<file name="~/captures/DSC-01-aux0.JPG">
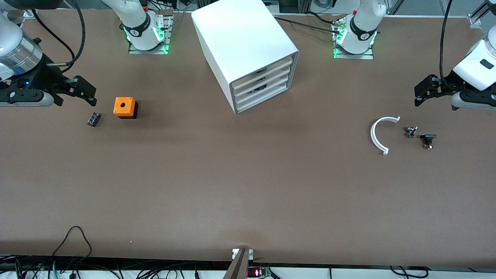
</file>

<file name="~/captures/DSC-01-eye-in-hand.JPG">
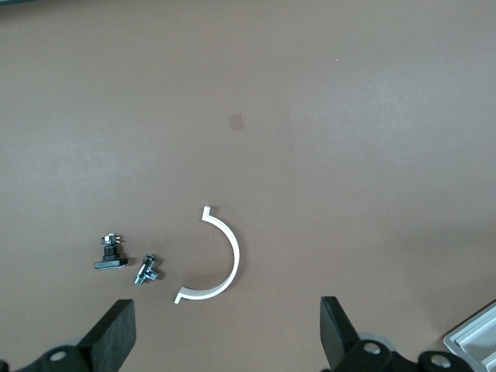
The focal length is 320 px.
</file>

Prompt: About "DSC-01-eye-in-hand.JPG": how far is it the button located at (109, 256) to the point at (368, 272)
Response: ~48.8 centimeters

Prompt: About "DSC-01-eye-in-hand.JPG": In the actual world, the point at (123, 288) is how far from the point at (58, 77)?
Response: ~42.7 centimeters

